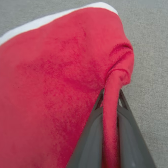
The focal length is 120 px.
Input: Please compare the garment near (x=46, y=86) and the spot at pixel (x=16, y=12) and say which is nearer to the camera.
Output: The garment near (x=46, y=86)
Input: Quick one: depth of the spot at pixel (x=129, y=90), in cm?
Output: 15.1 centimeters
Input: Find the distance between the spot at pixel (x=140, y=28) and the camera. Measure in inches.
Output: 7.0 inches
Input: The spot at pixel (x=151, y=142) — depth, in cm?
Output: 13.2 centimeters
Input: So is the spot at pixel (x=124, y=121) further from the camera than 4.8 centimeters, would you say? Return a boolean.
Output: True
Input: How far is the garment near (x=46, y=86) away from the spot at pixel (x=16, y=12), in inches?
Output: 6.2 inches
